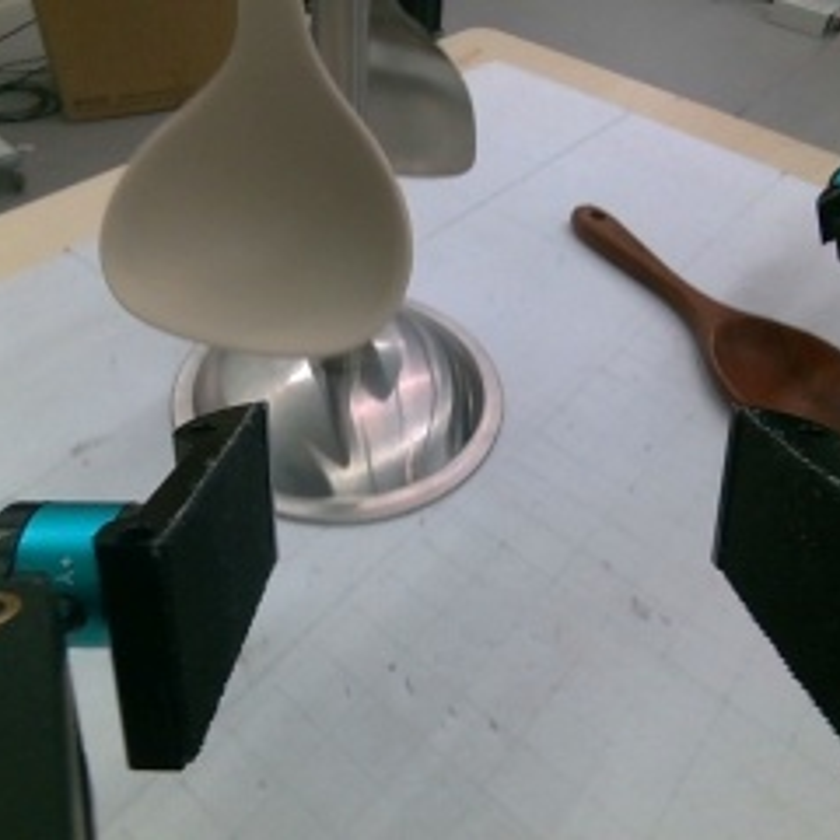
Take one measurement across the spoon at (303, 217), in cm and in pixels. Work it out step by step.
Physical span ≈ 7.3 cm
Endpoints: (165, 123), (405, 287)
Span in the image = √((405 - 165)² + (287 - 123)²) = 291 px
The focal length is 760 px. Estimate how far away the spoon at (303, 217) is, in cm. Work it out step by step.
Distance = focal length × physical span / span in the image = 760 × 7.3 / 291 = 19.1 cm
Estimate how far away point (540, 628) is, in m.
0.275
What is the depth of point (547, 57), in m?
0.683
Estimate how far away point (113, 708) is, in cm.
24.5
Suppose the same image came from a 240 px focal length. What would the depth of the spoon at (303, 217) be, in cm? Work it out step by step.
Distance = focal length × physical span / span in the image = 240 × 7.3 / 291 = 6.0 cm
